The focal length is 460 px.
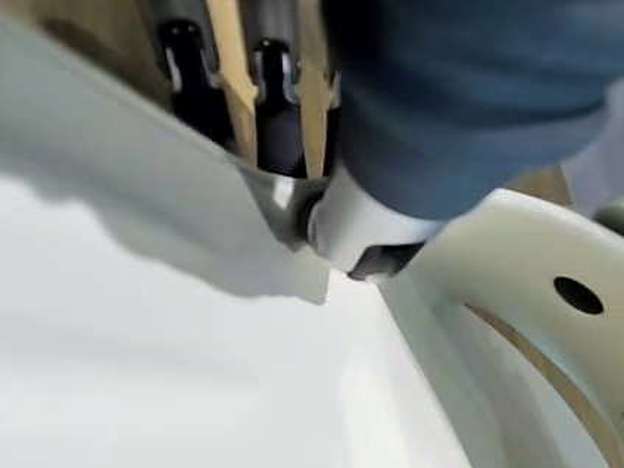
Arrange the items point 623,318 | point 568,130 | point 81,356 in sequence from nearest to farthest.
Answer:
point 568,130 < point 81,356 < point 623,318

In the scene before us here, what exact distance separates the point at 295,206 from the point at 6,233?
8.4 cm

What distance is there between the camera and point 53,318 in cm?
11.2

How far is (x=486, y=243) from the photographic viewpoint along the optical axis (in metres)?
0.171

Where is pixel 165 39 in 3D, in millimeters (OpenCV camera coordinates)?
(-43, -57, 136)

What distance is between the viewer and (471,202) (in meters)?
0.089

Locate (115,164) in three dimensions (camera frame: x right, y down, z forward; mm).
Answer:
(-57, -20, 135)

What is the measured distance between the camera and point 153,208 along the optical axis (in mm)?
139

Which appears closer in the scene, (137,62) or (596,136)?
(596,136)

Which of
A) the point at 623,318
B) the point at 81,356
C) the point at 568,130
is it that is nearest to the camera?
the point at 568,130

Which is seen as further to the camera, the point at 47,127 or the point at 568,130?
the point at 47,127

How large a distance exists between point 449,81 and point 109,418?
104 mm

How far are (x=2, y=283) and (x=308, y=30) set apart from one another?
110 mm

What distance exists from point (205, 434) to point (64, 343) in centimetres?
4.3

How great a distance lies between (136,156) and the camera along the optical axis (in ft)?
0.454

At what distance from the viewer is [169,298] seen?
0.437ft

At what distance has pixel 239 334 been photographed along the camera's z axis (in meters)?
0.142

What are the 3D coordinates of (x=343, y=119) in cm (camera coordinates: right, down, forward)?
(0.6, -2.1, 8.4)

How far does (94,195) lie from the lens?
13.0cm

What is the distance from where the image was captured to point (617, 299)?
15.3cm

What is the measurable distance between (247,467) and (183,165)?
91 mm

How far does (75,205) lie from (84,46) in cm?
9.8

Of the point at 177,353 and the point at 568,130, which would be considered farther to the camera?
the point at 177,353
